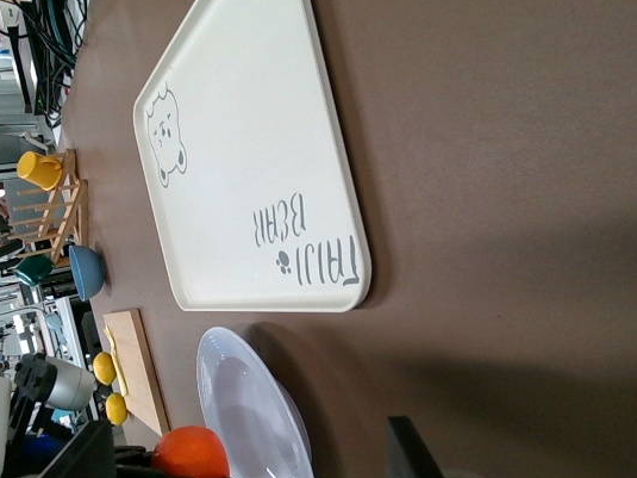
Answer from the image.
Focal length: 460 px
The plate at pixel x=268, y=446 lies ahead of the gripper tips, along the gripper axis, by 26.5 cm.
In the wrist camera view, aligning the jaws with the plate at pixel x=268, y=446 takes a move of 0.1 cm right and 15.6 cm down.
